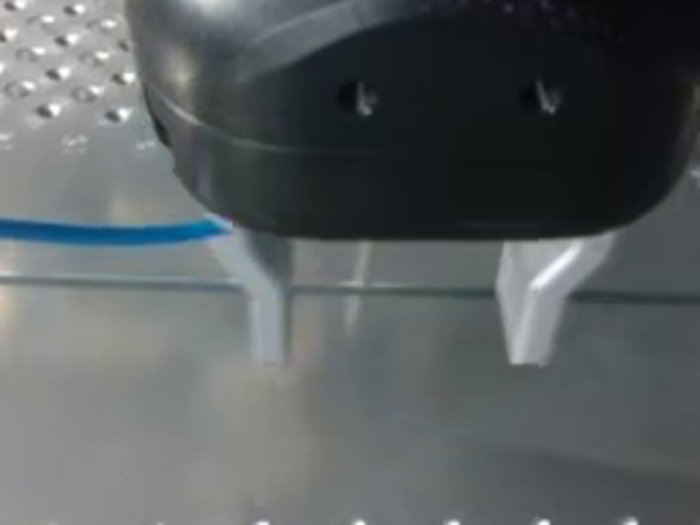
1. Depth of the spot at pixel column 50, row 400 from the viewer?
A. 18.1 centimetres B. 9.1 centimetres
A. 18.1 centimetres
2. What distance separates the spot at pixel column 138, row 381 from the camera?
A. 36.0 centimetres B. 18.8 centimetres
B. 18.8 centimetres
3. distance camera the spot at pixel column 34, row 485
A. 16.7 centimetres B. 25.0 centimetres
A. 16.7 centimetres
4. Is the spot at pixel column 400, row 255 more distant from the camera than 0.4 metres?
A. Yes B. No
B. No
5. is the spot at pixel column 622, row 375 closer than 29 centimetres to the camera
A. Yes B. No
A. Yes
